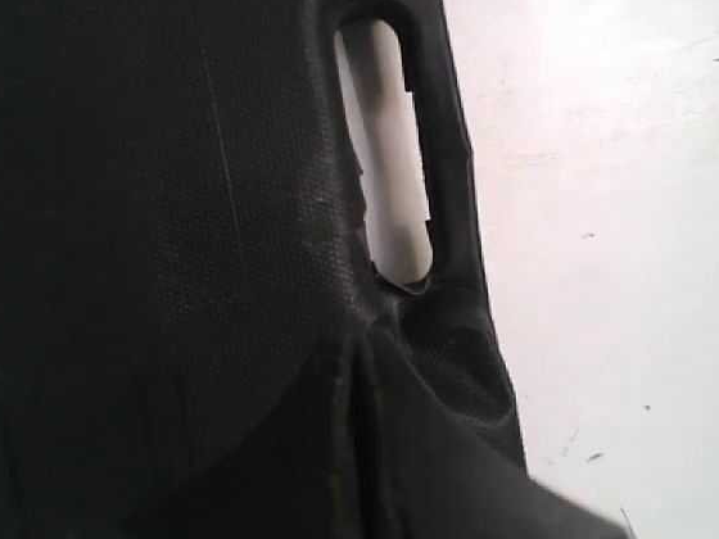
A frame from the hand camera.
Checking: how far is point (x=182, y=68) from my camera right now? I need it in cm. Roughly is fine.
17
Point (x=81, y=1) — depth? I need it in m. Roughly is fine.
0.17
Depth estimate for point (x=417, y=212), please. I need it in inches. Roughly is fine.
10
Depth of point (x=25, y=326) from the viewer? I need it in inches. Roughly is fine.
7
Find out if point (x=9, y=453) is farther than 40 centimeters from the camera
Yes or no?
No
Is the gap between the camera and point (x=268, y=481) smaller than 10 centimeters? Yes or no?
Yes
